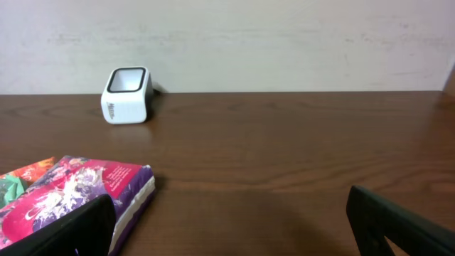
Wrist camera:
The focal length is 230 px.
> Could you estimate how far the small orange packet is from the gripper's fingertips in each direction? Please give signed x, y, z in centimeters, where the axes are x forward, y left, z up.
(21.6, 26.5, -2.8)
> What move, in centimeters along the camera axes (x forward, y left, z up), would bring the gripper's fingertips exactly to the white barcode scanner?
(36.2, 19.5, 9.7)
